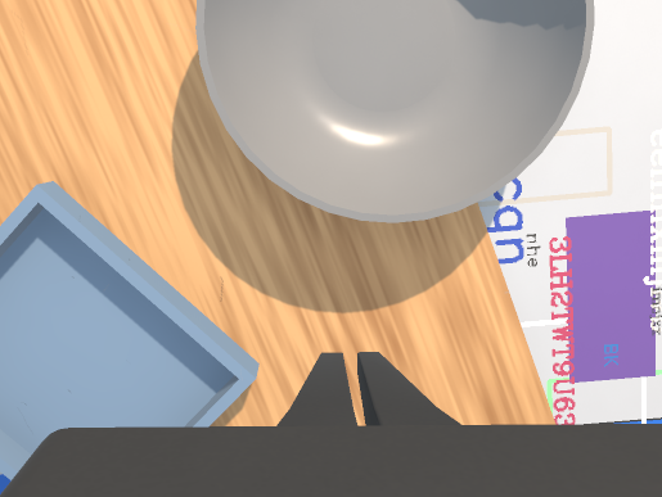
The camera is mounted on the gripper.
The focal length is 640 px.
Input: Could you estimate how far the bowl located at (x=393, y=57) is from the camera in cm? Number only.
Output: 26.8
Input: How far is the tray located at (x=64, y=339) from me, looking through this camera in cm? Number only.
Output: 28.8
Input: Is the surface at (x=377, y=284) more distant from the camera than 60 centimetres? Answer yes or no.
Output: no
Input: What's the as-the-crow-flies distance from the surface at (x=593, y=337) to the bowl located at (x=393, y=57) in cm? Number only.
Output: 15.7
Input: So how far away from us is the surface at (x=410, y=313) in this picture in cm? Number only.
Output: 29.4
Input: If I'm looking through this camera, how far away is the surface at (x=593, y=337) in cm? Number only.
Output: 30.1
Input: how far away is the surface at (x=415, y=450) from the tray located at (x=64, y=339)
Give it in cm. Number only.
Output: 26.0
